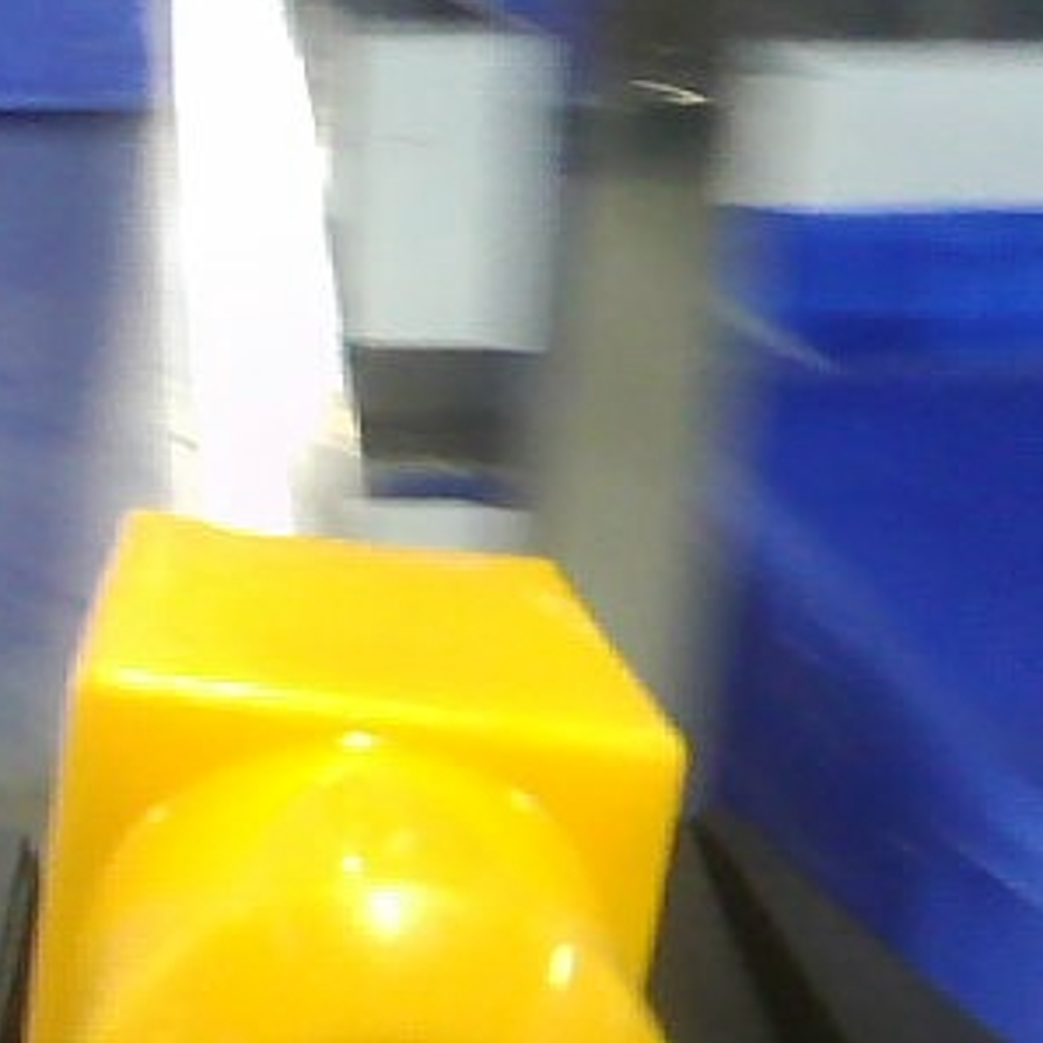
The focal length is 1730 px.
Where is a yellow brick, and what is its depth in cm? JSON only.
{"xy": [358, 929], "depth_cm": 7.9}
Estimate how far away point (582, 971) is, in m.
0.080
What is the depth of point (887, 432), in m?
0.768
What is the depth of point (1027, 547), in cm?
81.3
